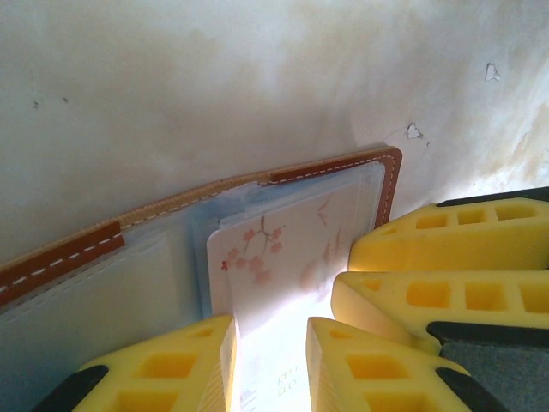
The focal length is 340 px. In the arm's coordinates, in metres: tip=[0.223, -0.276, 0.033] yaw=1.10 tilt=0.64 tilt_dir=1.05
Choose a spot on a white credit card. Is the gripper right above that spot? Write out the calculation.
White credit card: pixel (283, 249)
Where the gripper would land: (252, 312)
Offset right in the picture ≈ 0.012 m
Offset up in the picture ≈ 0.018 m
Picture right, in the arm's axes = (cos(yaw), sin(yaw)) = (cos(1.10), sin(1.10)) = (0.454, 0.891)
Picture up, in the arm's axes = (-sin(yaw), cos(yaw)) = (-0.891, 0.454)
Move = offset right · picture right + offset up · picture up = 0.012 · (0.454, 0.891) + 0.018 · (-0.891, 0.454) = (-0.011, 0.019) m
Goal = tip + move = (0.223, -0.276) + (-0.011, 0.019) = (0.212, -0.257) m
Length of the move = √((-0.011)² + 0.019²) = 0.022 m
Lined up (within 0.02 m)? 0.022 ≥ 0.02, so no
